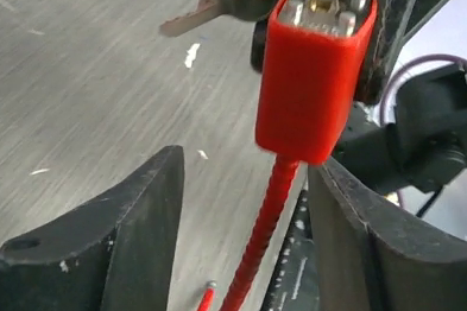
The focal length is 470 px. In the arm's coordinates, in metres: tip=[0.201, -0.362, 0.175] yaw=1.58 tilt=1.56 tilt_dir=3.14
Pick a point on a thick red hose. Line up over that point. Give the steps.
Thick red hose: at (263, 233)
Spot straight below the gripper: (49, 277)
Offset right in the picture: about -0.002 m
Offset up in the picture: about -0.029 m, ignoring height (the point only appears above the landing spot because of the viewpoint)
Picture right, in the arm's axes = (cos(yaw), sin(yaw)) = (cos(1.58), sin(1.58)) = (-0.009, 1.000)
Picture up, in the arm's axes = (-sin(yaw), cos(yaw)) = (-1.000, -0.009)
Move = offset right * picture right + offset up * picture up = -0.002 * (-0.009, 1.000) + (-0.029) * (-1.000, -0.009) = (0.029, -0.002) m
Goal = tip + move = (0.201, -0.362) + (0.029, -0.002) = (0.230, -0.364) m
Distance to move = sqrt(0.029^2 + (-0.002)^2) = 0.029 m
Already lined up (within 0.02 m)? 0.029 >= 0.02, so no
